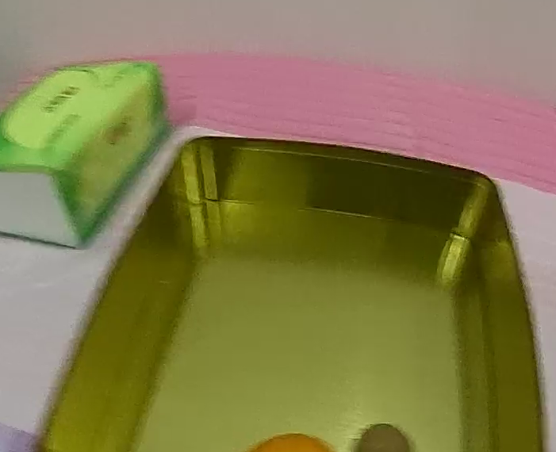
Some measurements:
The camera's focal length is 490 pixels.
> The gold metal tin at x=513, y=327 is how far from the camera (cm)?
19.5
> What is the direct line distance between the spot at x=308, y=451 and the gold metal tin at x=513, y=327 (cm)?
10.8
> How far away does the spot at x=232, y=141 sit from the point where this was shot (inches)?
10.7
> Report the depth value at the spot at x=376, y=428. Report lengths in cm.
17.5
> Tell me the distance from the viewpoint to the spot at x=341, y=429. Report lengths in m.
0.194
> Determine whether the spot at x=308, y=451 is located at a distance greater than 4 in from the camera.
Yes
